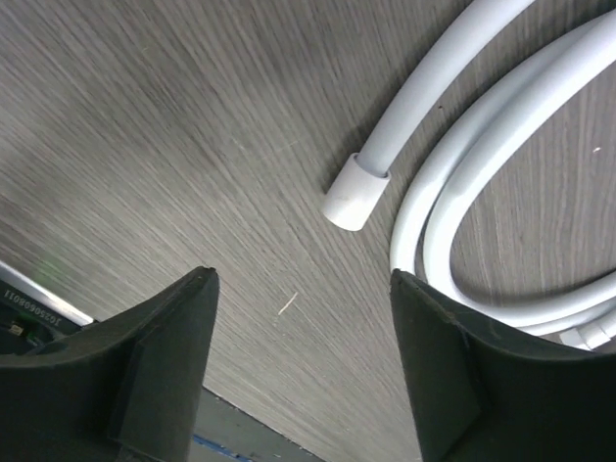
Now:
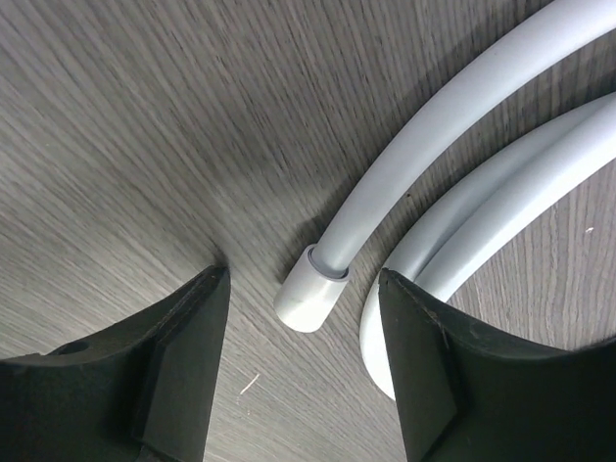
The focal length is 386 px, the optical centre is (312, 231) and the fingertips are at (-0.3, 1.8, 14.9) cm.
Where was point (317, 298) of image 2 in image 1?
[362, 195]
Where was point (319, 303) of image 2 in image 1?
[362, 205]
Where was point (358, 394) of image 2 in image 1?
[383, 321]
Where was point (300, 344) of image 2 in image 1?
[335, 260]
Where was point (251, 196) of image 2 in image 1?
[308, 102]
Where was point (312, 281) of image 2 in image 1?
[359, 179]
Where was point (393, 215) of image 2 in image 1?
[425, 126]
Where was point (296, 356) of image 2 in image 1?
[331, 274]
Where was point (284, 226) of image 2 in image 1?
[333, 134]
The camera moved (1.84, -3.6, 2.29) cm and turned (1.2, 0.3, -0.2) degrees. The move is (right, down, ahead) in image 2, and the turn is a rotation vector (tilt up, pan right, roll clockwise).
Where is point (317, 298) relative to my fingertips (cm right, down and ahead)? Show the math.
In image 1: (362, 195)
Lens distortion: small
With the camera's turn undone = (362, 195) rotated by (-1.2, -0.3, 0.2) degrees = (360, 203)
Parallax in y = 203 - 298 = -95 px
Pixels from centre = 203 - 231 = -28 px
Depth = (focal length · move down - pixels from centre · move ahead) / parallax = (386 · (-3.6) - (-28) · 2.29) / (-95) = (-1389.6 - (-64.12)) / (-95) = -1325.48 / (-95) = 14.0 cm
Right of the camera = (x - centre x) · depth / focal length = (317 - 312) · 14.0 / 386 = 0.2 cm
Down from the camera = (y - centre y) · depth / focal length = (298 - 231) · 14.0 / 386 = 2.4 cm
From the fingertips = (right, down, depth) - fingertips = (0.2, 2.4, 14.0) - (-0.3, 1.8, 14.9) = (0.5, 0.6, -0.9) cm
Between the fingers? yes
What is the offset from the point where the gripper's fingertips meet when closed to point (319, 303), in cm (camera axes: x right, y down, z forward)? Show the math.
In image 1: (362, 205)
Lens distortion: small
With the camera's turn undone = (362, 205) rotated by (-1.2, -0.3, 0.2) degrees = (360, 213)
Parallax in y = 213 - 303 = -90 px
Pixels from centre = 213 - 231 = -18 px
Depth = (focal length · move down - pixels from centre · move ahead) / parallax = (386 · (-3.6) - (-18) · 2.29) / (-90) = (-1389.6 - (-41.22)) / (-90) = -1348.38 / (-90) = 15.0 cm
Right of the camera = (x - centre x) · depth / focal length = (319 - 312) · 15.0 / 386 = 0.3 cm
Down from the camera = (y - centre y) · depth / focal length = (303 - 231) · 15.0 / 386 = 2.8 cm
From the fingertips = (right, down, depth) - fingertips = (0.3, 2.8, 15.0) - (-0.3, 1.8, 14.9) = (0.6, 1.0, 0.1) cm
Between the fingers? yes
